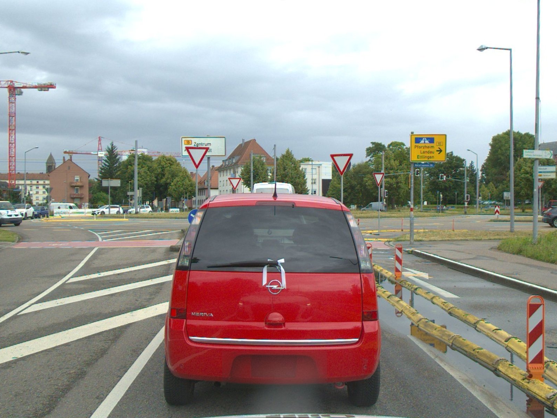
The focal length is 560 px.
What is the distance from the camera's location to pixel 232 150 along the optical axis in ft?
75.9

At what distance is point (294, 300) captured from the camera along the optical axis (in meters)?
3.92

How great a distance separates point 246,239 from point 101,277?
9.21m

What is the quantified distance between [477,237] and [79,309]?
2177 centimetres

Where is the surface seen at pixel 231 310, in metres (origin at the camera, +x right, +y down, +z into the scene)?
(-0.33, 0.67, 3.91)

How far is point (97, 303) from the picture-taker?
9088 millimetres

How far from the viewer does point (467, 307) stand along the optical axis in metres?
8.98

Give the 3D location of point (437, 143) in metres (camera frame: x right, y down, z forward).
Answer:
(6.60, -2.60, 23.32)

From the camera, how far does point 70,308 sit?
8611 millimetres

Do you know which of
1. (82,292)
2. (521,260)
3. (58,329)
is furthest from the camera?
(521,260)

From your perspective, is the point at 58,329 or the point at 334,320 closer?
the point at 334,320

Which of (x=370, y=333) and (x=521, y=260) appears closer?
(x=370, y=333)

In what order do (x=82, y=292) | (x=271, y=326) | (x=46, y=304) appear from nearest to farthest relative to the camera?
(x=271, y=326) < (x=46, y=304) < (x=82, y=292)

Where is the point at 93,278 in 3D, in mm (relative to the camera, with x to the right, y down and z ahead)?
(-4068, 1447, 12366)

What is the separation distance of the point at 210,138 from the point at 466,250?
35.8 ft

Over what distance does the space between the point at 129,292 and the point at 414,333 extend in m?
16.1

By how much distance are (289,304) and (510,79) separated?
30220mm

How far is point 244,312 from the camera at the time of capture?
12.8 feet

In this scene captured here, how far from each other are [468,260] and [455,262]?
0.45m

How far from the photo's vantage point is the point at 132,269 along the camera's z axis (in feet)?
45.5

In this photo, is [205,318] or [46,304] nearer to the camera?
[205,318]

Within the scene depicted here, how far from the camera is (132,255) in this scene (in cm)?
1801

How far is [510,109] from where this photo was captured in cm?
3039
